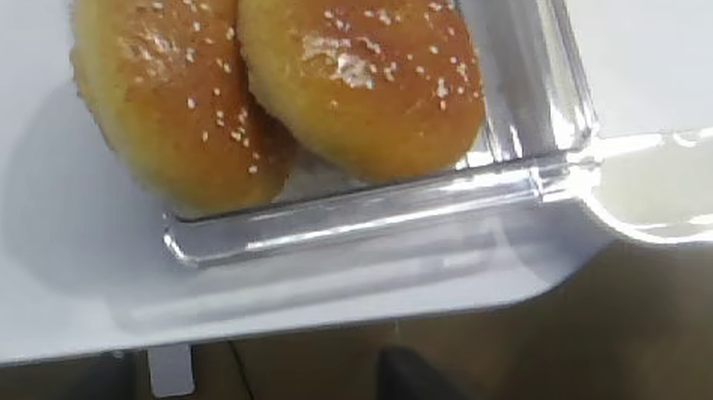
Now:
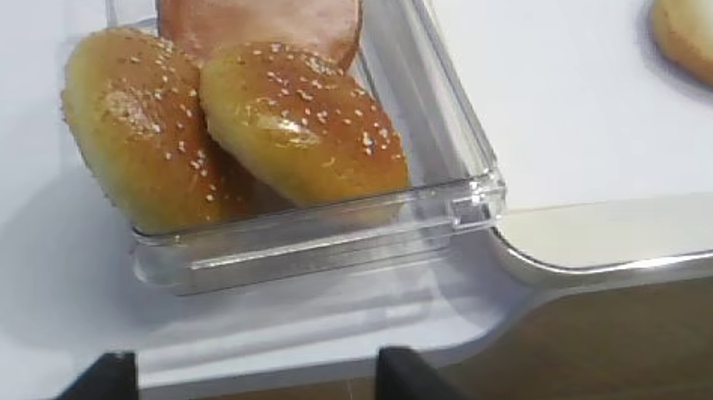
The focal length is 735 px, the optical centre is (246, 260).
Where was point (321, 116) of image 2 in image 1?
[389, 72]
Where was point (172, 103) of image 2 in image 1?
[206, 61]
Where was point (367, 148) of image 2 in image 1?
[442, 100]
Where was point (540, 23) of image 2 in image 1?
out of view
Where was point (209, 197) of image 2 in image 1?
[253, 169]
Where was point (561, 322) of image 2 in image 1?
hidden
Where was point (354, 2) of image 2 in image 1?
out of view
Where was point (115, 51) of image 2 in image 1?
out of view
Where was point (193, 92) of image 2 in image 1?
[230, 32]
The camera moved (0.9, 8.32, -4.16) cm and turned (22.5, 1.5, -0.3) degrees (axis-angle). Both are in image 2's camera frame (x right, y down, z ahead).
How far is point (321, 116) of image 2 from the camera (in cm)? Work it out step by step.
Match in image 1: (389, 72)
Lens distortion: small
With the camera's turn undone = (389, 72) rotated by (-22.5, -1.5, 0.3) degrees = (366, 366)
Shift in y = 366 - 116 = 250 px
Pixels from centre = 366 - 260 = 106 px
Depth = (focal length · move down - pixels from centre · move ahead) / shift = (735 · 8.32 - 106 · (-4.16)) / 250 = (6115.2 - (-440.96)) / 250 = 6556.16 / 250 = 26.2 cm
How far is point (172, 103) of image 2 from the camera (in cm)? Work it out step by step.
Match in image 1: (206, 61)
Lens distortion: small
With the camera's turn undone = (206, 61) rotated by (-22.5, -1.5, 0.3) degrees = (188, 354)
Shift in y = 354 - 103 = 251 px
Pixels from centre = 354 - 260 = 94 px
Depth = (focal length · move down - pixels from centre · move ahead) / shift = (735 · 8.32 - 94 · (-4.16)) / 251 = (6115.2 - (-391.04)) / 251 = 6506.24 / 251 = 25.9 cm
